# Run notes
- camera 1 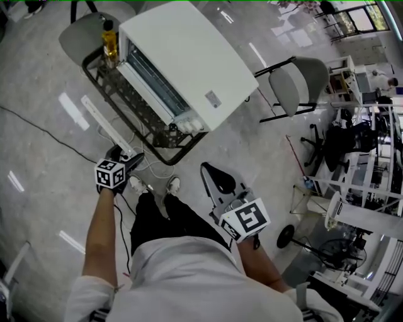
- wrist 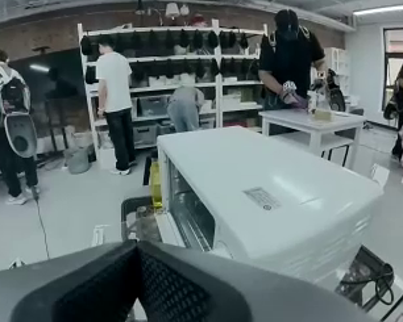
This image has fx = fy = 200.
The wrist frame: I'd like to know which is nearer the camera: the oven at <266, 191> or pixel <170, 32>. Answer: oven at <266, 191>
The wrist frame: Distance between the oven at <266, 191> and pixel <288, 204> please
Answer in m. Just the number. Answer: 0.04
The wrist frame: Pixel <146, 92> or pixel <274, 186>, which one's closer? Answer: pixel <274, 186>
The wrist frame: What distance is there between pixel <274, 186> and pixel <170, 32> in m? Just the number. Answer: 3.08
